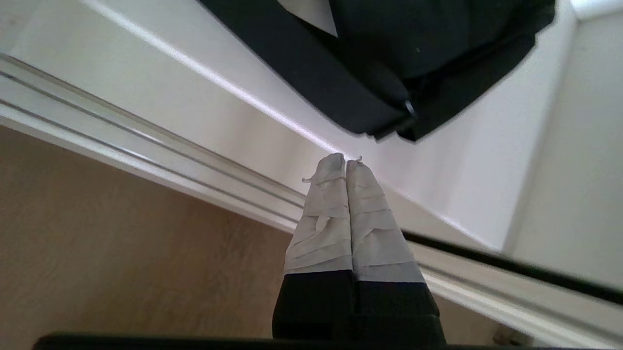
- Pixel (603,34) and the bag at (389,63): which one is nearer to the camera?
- Weighing pixel (603,34) against the bag at (389,63) for camera distance, the nearer is the bag at (389,63).
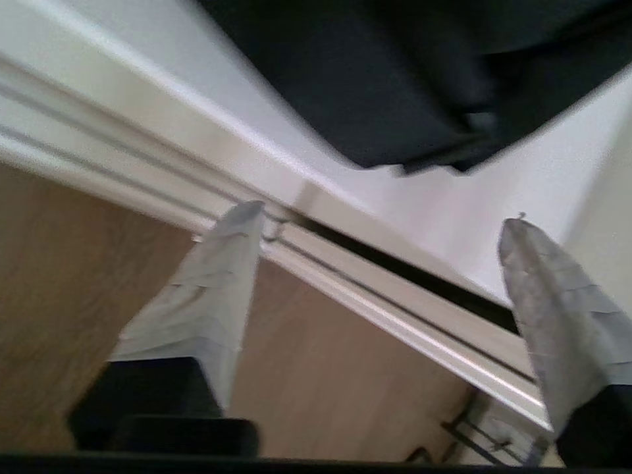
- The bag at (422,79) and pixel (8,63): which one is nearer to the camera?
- Weighing the bag at (422,79) against pixel (8,63) for camera distance, the nearer is the bag at (422,79).
